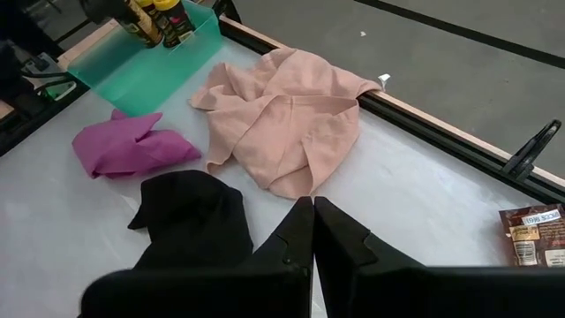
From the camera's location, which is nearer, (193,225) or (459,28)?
(193,225)

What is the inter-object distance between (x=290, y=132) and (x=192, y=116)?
193 mm

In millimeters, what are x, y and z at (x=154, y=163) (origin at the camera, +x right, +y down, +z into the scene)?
(-198, 6, 423)

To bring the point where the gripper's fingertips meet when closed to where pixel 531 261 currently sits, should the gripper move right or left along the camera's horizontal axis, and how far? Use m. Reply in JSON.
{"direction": "right", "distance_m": 0.245}

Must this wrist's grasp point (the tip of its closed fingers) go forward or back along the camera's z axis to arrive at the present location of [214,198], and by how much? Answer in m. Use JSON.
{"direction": "forward", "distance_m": 0.246}

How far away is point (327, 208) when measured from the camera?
0.306 feet

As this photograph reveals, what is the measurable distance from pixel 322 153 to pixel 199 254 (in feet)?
0.654

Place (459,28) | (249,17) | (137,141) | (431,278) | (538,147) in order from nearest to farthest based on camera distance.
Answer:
1. (431,278)
2. (538,147)
3. (137,141)
4. (459,28)
5. (249,17)

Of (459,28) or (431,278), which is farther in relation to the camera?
(459,28)

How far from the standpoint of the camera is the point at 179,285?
34 mm

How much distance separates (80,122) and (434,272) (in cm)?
67.8

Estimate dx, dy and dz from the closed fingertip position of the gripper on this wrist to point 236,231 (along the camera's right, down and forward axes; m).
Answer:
(-0.072, 0.068, 0.234)

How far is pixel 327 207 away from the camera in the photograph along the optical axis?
0.309 feet

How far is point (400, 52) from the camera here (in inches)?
65.33

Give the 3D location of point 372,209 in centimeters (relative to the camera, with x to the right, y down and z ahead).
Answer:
(11.0, 6.5, 37.4)

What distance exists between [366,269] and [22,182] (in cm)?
66.4

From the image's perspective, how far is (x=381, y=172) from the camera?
396mm

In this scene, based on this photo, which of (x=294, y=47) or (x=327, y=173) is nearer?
(x=327, y=173)

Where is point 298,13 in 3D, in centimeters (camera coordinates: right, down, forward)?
(7.7, -102.8, 201.1)

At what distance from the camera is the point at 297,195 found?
39.1 centimetres

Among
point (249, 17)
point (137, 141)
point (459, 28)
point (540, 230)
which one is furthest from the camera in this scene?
point (249, 17)

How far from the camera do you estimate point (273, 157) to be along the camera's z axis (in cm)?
41.2

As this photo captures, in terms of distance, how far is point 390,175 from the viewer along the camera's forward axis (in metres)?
0.392

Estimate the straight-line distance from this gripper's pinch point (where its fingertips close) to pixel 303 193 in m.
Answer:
0.281

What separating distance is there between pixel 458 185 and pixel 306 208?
0.349m

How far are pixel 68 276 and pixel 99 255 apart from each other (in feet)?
0.159

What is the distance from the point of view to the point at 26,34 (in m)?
0.661
